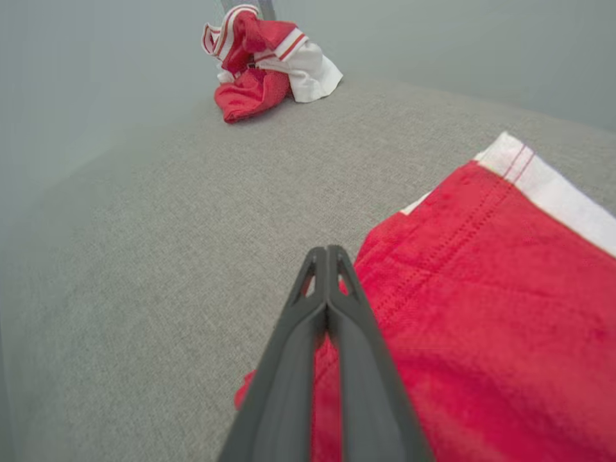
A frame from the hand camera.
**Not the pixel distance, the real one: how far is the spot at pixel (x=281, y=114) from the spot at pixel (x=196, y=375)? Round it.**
approximately 27 cm

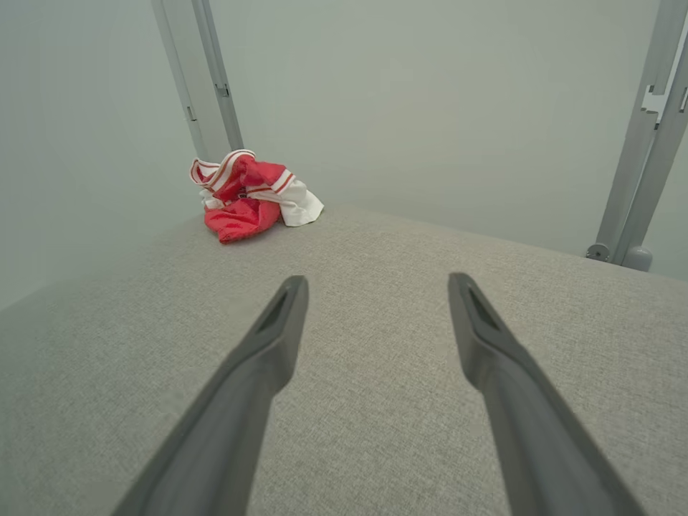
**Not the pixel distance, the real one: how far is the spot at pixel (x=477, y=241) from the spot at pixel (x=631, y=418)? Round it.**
approximately 23 cm

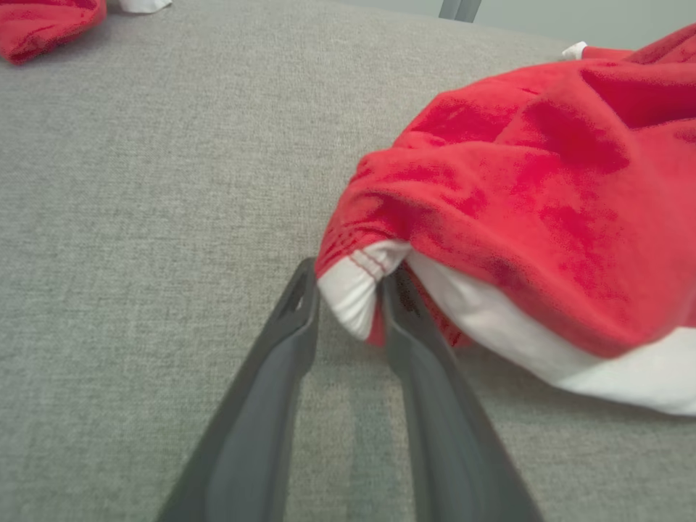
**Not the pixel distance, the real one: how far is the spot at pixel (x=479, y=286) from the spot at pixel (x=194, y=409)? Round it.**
approximately 9 cm

